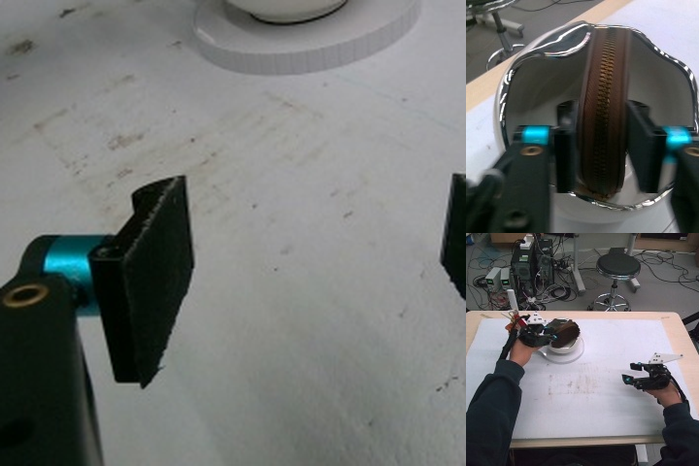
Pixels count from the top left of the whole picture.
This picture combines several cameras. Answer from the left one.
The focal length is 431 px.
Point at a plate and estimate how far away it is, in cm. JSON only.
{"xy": [311, 38], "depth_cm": 27.2}
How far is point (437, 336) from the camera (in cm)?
14.7
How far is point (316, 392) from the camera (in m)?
0.142
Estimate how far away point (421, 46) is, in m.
0.269
